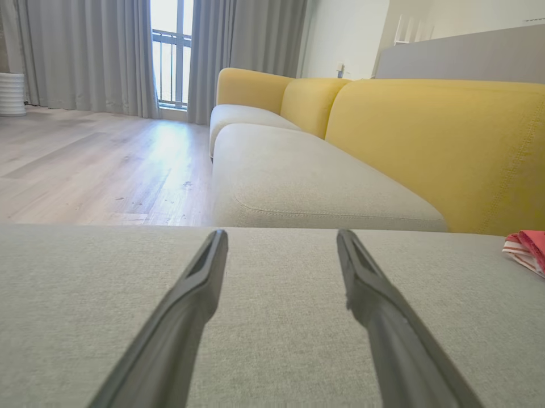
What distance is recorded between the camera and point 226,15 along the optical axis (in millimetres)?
3139

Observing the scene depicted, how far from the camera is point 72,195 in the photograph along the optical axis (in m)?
1.22

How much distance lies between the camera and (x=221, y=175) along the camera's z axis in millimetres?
787

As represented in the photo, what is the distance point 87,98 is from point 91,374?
152.39 inches

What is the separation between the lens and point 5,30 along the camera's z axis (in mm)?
2392

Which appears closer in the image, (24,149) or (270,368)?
(270,368)

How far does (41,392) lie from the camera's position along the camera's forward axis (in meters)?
0.15

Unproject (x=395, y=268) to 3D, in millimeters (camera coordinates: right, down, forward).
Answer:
(143, 75, 314)

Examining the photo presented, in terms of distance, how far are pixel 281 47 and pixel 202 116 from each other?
126.2 cm

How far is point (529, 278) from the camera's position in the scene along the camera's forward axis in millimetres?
344

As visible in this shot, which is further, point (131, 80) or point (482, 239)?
point (131, 80)

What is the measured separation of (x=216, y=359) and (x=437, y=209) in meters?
0.76

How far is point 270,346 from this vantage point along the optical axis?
19.5 cm

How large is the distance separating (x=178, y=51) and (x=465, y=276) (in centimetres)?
379.8

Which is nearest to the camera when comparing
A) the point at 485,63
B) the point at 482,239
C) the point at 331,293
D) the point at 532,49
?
the point at 331,293

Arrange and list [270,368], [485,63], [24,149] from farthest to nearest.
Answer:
1. [24,149]
2. [485,63]
3. [270,368]

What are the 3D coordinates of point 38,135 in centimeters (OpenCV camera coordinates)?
(-169.6, -49.7, 201.1)

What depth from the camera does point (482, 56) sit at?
1002 mm

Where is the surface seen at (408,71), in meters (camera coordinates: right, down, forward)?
(0.705, -0.689, 1.427)

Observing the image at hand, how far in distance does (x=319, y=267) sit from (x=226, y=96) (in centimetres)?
259.7

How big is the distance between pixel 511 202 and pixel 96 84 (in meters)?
3.85

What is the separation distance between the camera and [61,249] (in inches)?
11.03

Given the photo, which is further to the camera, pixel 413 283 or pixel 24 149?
pixel 24 149
